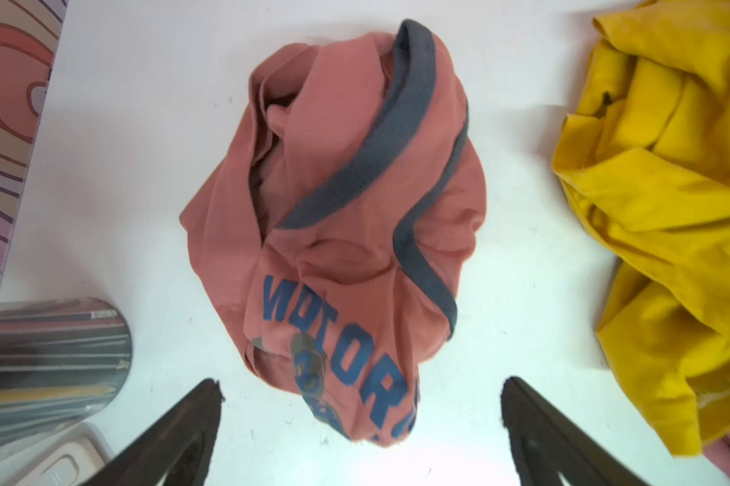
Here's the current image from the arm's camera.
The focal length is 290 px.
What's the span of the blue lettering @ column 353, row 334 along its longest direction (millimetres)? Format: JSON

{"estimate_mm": 27}

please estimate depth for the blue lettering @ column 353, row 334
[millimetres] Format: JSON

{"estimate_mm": 150}

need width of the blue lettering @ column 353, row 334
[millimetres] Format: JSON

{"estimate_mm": 17}

